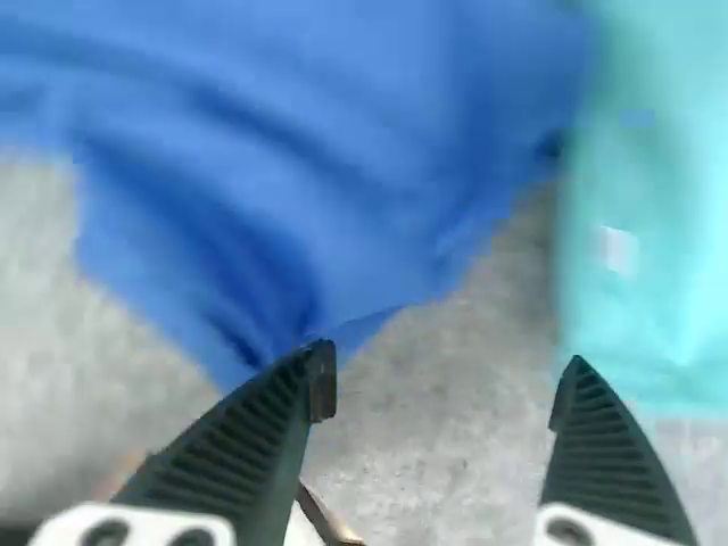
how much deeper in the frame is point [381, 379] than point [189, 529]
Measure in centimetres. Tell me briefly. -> By about 15.9 cm.
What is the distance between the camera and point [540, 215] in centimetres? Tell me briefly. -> 20.4 cm from the camera.
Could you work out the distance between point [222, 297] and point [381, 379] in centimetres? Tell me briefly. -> My estimate is 7.8 cm.
